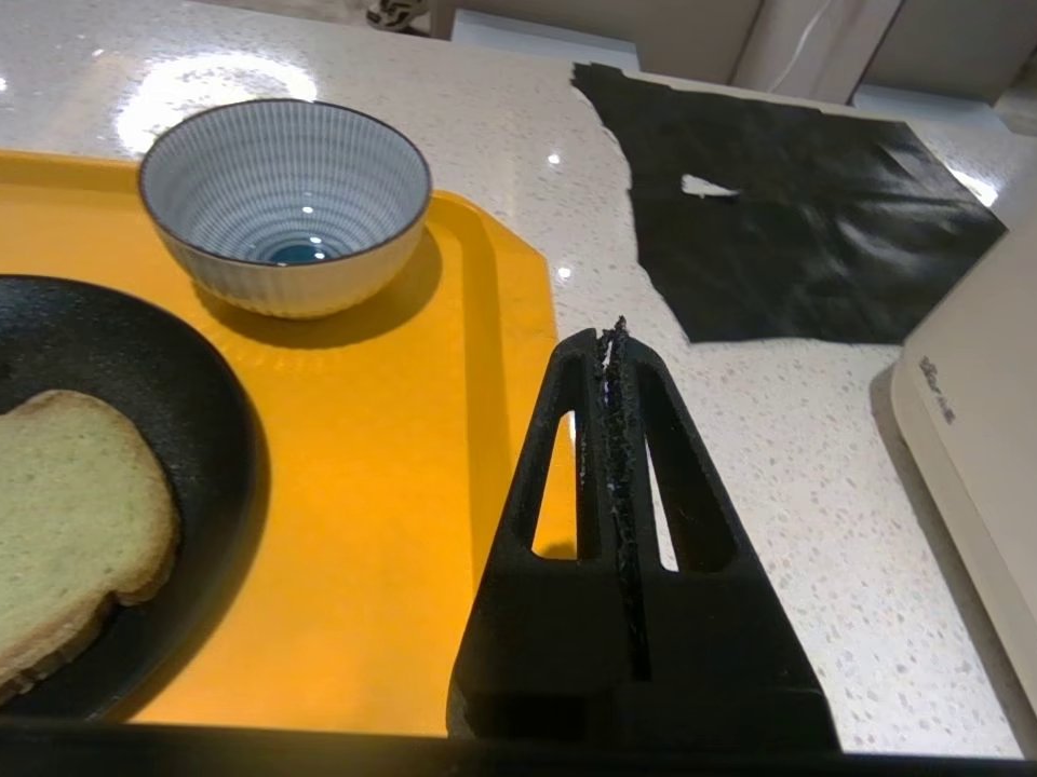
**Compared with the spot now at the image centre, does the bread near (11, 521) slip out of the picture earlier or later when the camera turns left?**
later

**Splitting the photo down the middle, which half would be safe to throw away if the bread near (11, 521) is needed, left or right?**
right

